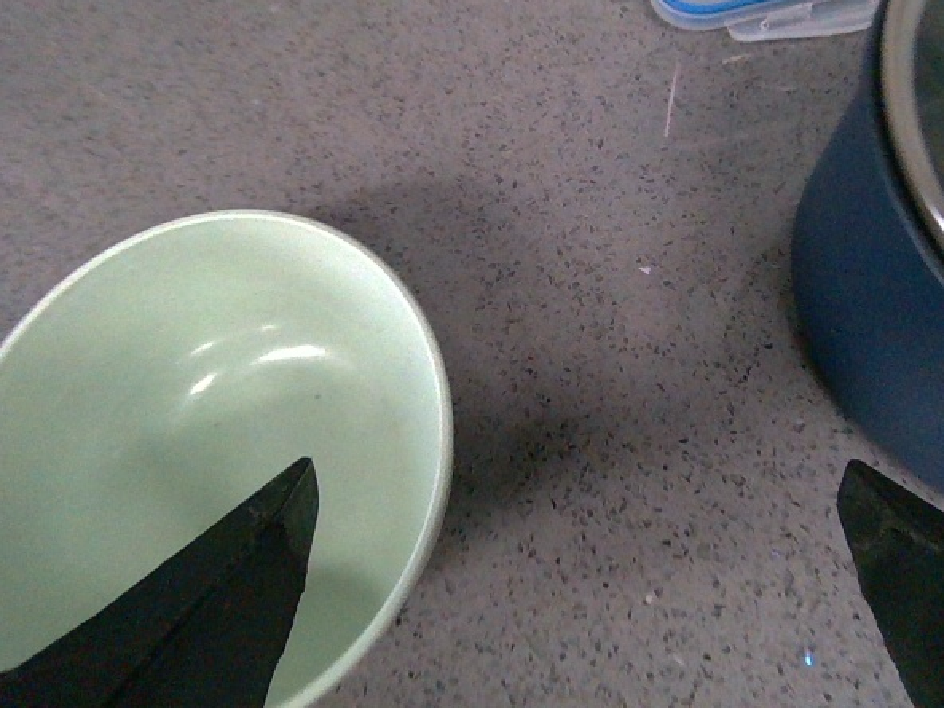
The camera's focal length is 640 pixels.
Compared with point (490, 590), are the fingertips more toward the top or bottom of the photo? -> The fingertips are closer to the top edge than point (490, 590).
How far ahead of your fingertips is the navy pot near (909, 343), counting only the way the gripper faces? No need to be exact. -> 4 cm in the pointing direction.
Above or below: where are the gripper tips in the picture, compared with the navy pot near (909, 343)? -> In the picture, the gripper tips are below the navy pot near (909, 343).
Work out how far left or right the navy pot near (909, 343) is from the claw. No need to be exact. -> It's 8 cm to the right.
